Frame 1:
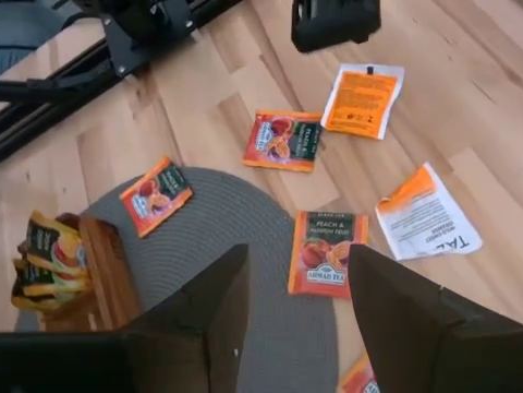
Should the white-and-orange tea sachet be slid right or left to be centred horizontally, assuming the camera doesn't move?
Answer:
left
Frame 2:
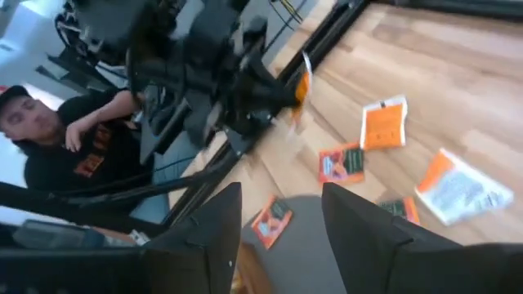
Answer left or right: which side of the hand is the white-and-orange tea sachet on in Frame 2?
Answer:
right
